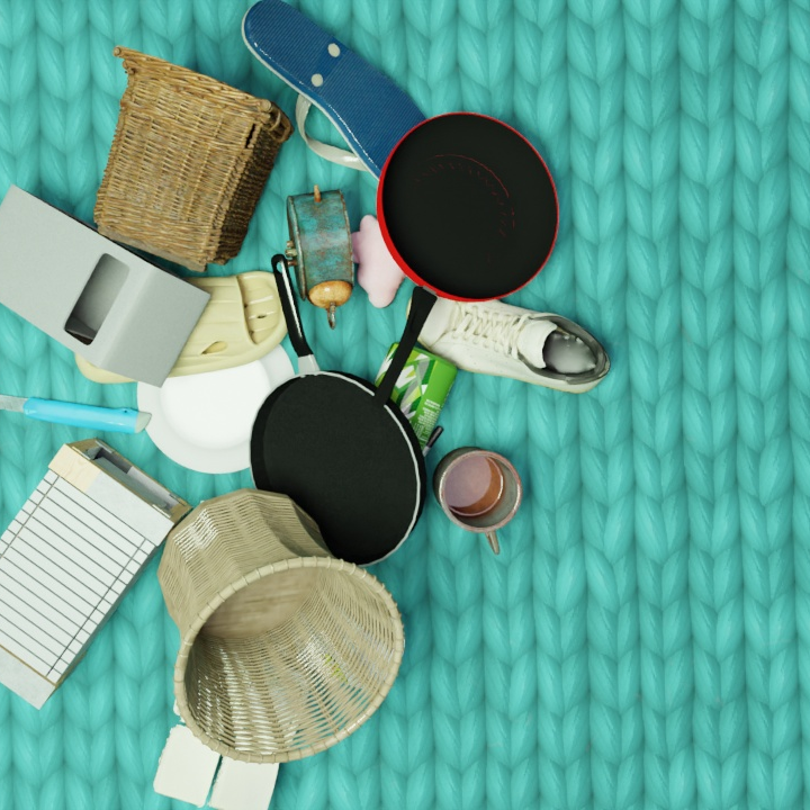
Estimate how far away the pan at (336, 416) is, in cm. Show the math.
Opposite edges: (277, 255), (373, 563)
True size across the line of sight ≈ 35.6 cm
Size in the image = √((373 - 277)² + (563 - 255)²) = 323 px
Focal length ≈ 1030 px
Distance from the camera = focal length · true size / size in the image = 1030 · 35.6 / 323 = 113.5 cm
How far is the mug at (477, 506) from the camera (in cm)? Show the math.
Opposite edges: (437, 464), (512, 518)
True size across the line of sight ≈ 10.5 cm
Size in the image = √((512 - 437)² + (518 - 464)²) = 92 px
Distance from the camera = focal length · true size / size in the image = 1030 · 10.5 / 92 = 117.6 cm
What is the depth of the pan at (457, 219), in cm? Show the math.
Opposite edges: (466, 112), (466, 302)
True size across the line of sight ≈ 20.6 cm
Size in the image = 302 - 112 = 190 px
Distance from the camera = focal length · true size / size in the image = 1030 · 20.6 / 190 = 111.7 cm
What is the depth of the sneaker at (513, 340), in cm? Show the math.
Opposite edges: (425, 322), (609, 363)
True size across the line of sight ≈ 21.3 cm
Size in the image = √((609 - 425)² + (363 - 322)²) = 189 px
Distance from the camera = focal length · true size / size in the image = 1030 · 21.3 / 189 = 116.1 cm
